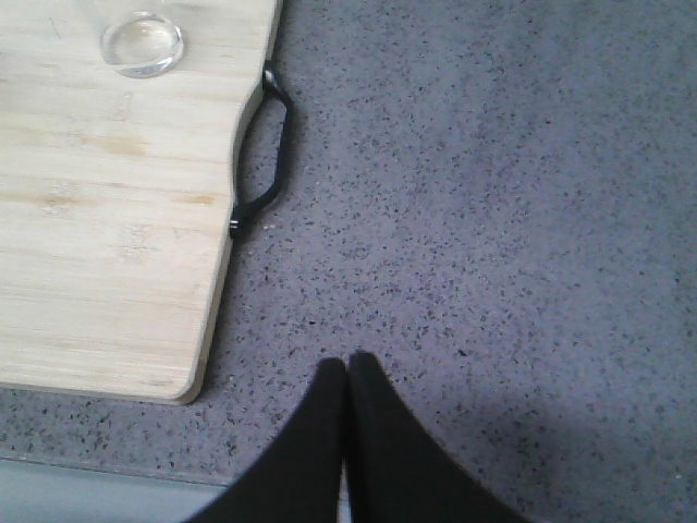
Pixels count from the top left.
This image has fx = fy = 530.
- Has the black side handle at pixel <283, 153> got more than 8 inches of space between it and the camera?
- yep
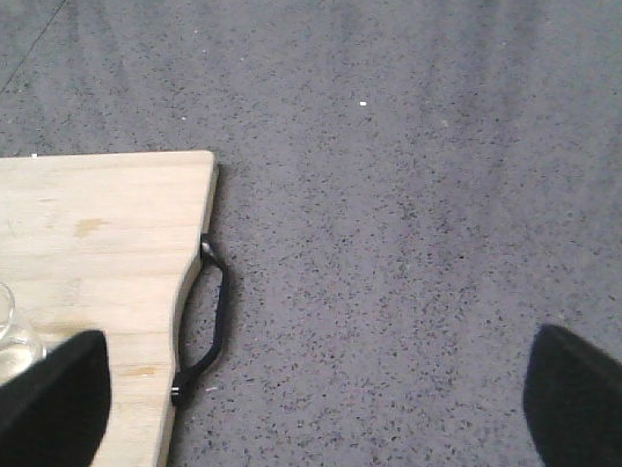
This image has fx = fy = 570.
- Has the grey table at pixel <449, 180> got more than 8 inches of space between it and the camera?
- yep
